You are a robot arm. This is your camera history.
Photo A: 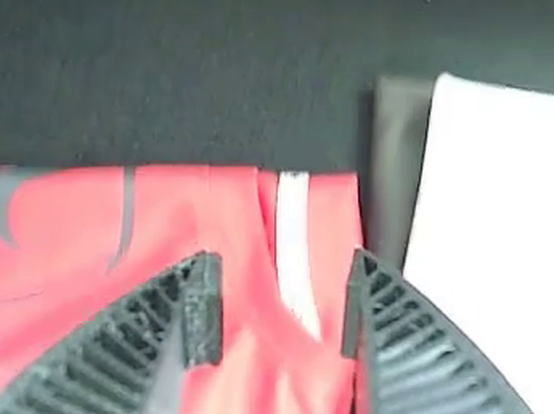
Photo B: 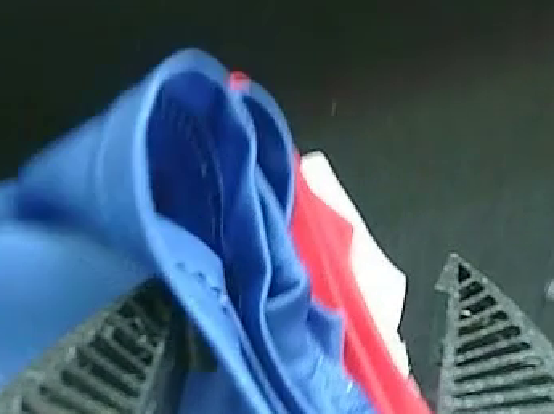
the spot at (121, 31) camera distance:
286 mm
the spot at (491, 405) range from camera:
94 mm
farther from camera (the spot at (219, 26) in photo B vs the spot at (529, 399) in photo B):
The spot at (219, 26) in photo B
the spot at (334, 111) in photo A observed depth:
283 mm
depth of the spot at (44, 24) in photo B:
284 mm
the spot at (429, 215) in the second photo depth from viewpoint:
272 mm
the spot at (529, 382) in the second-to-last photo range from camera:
265 mm
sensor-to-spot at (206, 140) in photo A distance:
276 mm
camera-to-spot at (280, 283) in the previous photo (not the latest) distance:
271 mm
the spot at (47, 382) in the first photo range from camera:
96 mm
